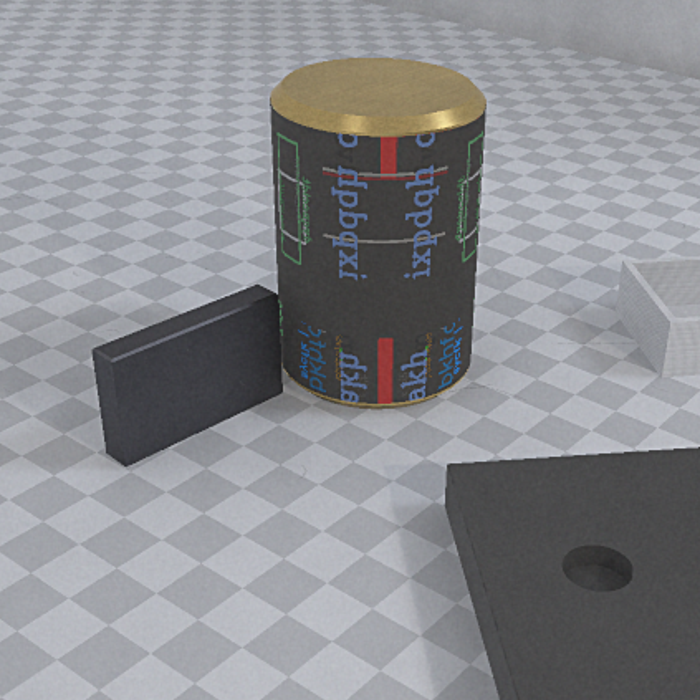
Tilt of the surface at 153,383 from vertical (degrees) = 0
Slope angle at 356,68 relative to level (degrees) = 0
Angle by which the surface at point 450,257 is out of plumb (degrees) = 0
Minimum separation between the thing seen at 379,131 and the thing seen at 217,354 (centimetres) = 0.5
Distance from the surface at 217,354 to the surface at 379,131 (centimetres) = 9.6
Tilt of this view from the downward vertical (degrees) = 60
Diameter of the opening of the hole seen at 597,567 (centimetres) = 2.0
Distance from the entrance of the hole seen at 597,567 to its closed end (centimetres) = 0.8
